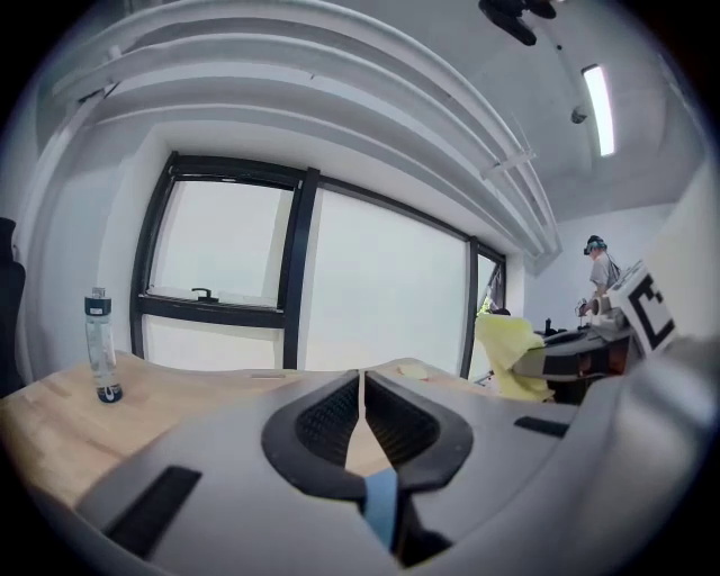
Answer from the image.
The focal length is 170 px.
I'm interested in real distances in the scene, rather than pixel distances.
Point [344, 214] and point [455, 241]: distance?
1185 millimeters.
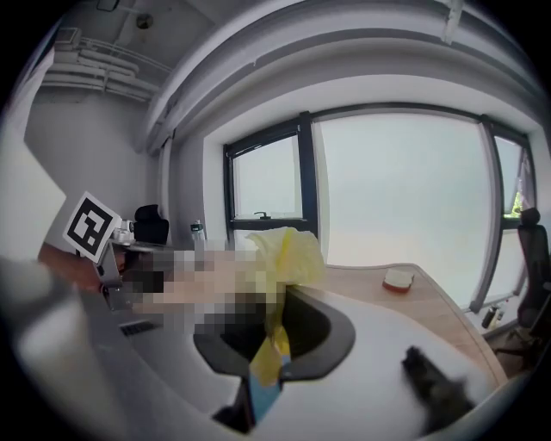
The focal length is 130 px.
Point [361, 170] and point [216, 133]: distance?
1313 millimeters.
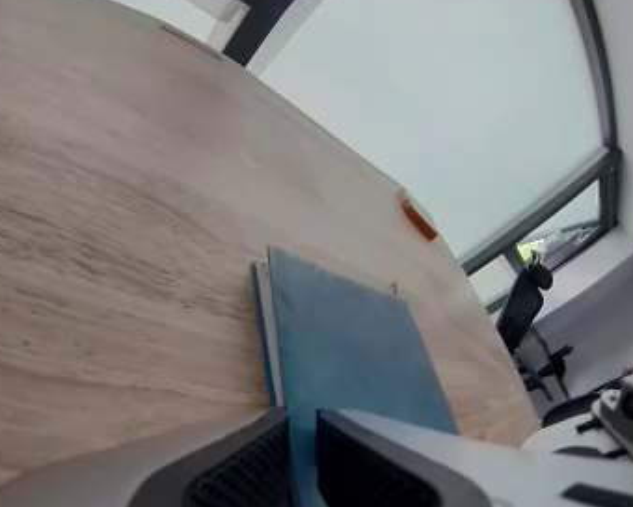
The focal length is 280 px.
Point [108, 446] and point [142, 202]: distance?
111 millimeters.
